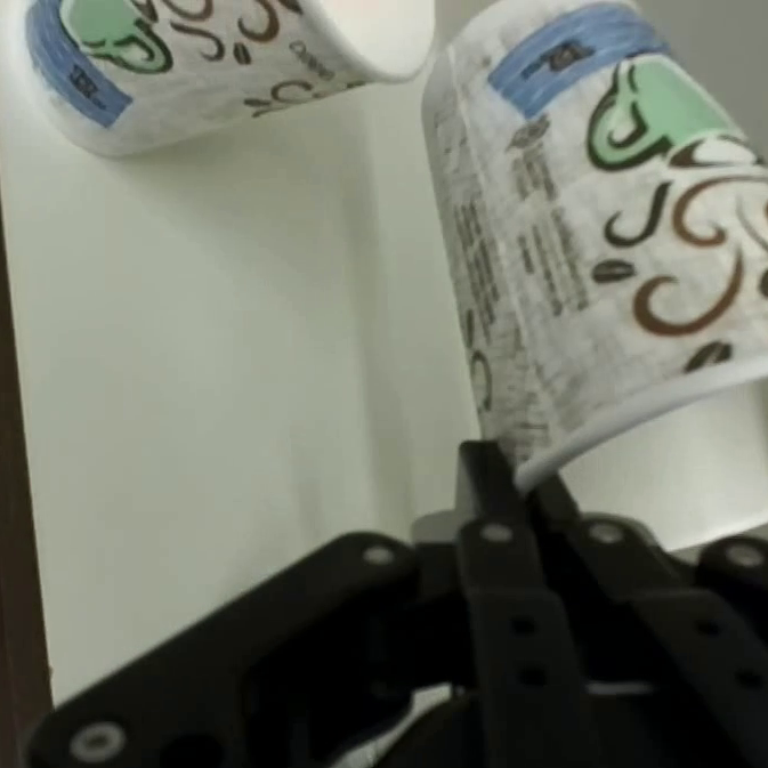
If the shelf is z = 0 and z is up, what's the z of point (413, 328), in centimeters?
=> 0.0
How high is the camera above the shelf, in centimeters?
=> 22.5
